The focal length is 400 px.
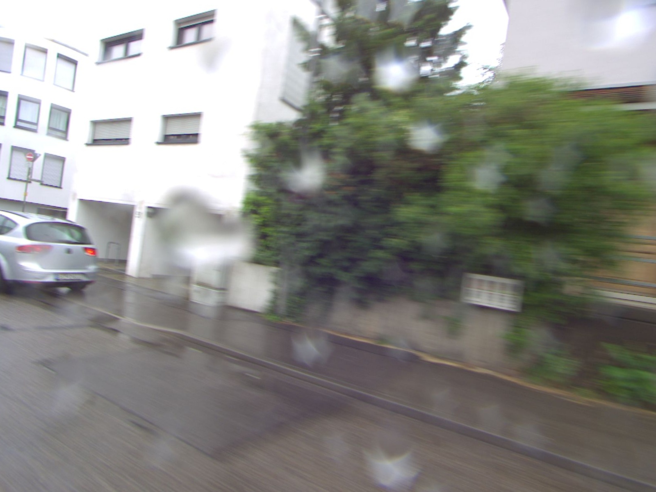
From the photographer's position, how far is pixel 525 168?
15.1 feet

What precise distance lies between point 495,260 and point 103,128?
14.0m

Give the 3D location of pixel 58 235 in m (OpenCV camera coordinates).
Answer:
(-5.21, -0.19, 7.83)

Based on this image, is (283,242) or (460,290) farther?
(283,242)

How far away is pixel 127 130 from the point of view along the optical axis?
538 inches

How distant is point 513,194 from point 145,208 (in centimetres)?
1089

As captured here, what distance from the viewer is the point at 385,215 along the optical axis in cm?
669

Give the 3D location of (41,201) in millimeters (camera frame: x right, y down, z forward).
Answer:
(-16682, -2466, 23637)

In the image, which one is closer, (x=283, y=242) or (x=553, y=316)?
(x=553, y=316)

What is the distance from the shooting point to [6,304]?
6.89 metres

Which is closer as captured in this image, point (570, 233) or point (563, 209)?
point (563, 209)

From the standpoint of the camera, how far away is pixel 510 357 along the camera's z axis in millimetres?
6004

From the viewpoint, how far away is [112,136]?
14.1 m

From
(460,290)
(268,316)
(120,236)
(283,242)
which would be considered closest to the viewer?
(460,290)

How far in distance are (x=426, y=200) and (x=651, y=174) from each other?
104 inches

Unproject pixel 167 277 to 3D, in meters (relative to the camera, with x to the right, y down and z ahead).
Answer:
(-5.30, 1.02, 13.38)

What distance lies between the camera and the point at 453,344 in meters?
6.45

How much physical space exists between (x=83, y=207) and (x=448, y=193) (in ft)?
45.4

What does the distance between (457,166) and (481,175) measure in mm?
349

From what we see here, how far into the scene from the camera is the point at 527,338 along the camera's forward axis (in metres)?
5.73

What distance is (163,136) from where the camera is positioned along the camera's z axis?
1259 cm

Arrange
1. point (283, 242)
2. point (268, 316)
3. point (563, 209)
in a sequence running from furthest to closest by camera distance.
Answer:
1. point (268, 316)
2. point (283, 242)
3. point (563, 209)

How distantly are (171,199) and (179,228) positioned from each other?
1.87 m
